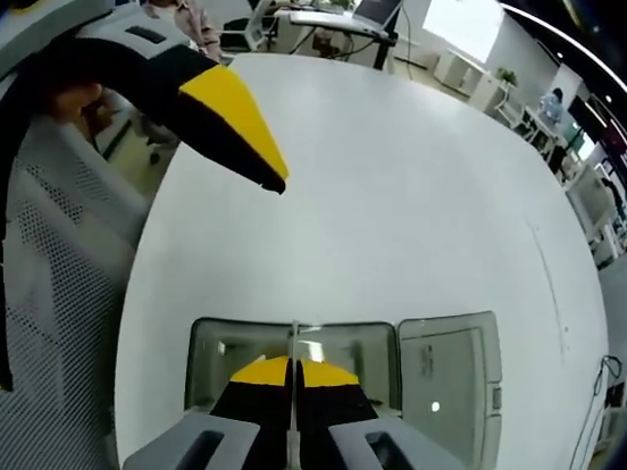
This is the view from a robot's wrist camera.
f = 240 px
How far away from the viewer does point (339, 94) sit, in inches?
14.6in

Tell me the distance from the viewpoint to point (322, 396). Report lengths in inches.
2.6in

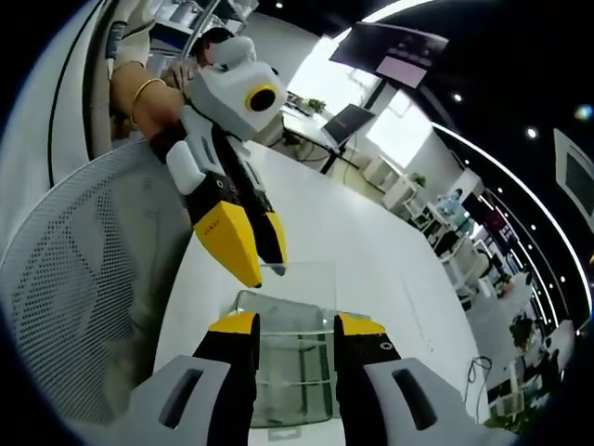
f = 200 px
How far away from the viewer does point (197, 292) sit, in inches?
8.8in

Tell me the distance from the viewpoint to point (450, 163). Report lengths in inches.
176.2in

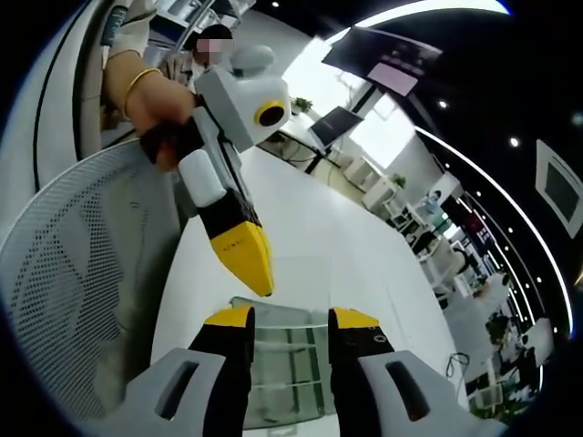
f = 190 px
How far away from the viewer does the box at (283, 356) sit, in inches?
8.7in

Tell me the distance from the viewpoint to point (377, 67). Report lengths in inches.
23.0in

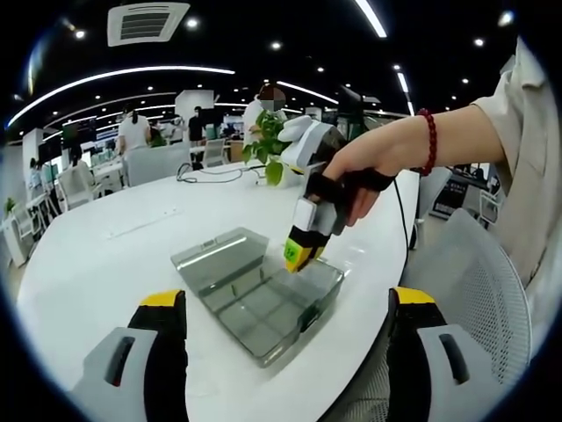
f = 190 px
How far away from the viewer does the box at (262, 343) sit, in inches?
6.9in

Tell me the distance from the viewpoint to point (390, 284). Report lengths in inches.
10.2in

